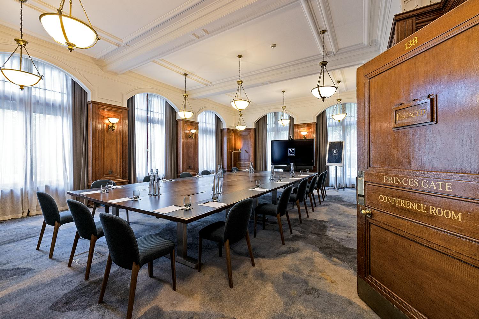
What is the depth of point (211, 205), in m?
2.232
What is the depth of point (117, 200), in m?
2.391
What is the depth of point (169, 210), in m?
2.025
